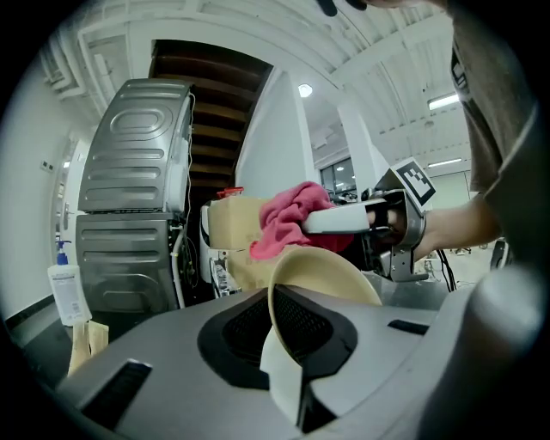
Quick one: how much further out is the surface at column 366, row 157 than the cloth at column 287, row 217? Report lengths in m.
Answer: 1.054
what is distance of the bowl to the camera
Report lengths in m.
Answer: 0.139
distance camera the surface at column 316, row 237
Report lengths in m.
Answer: 0.149
